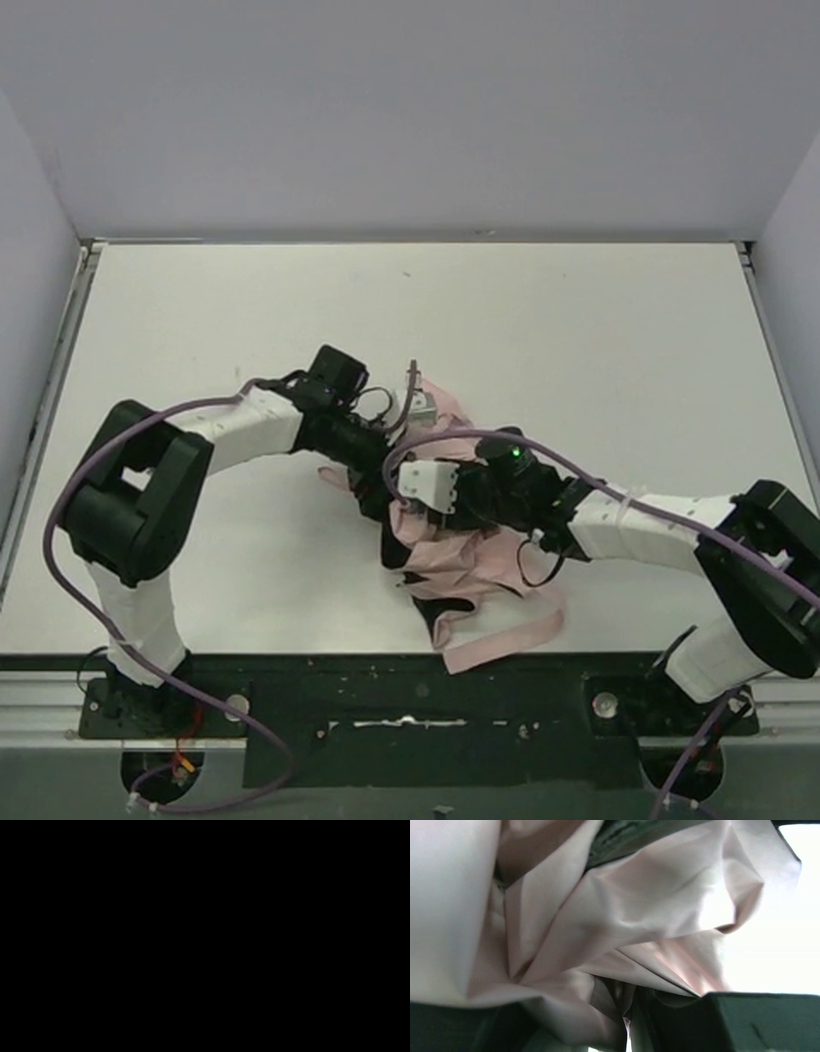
How far would the fingers have to move in a straight line to touch the fabric at (642, 892) (centimetres)?
=> 8.2 cm
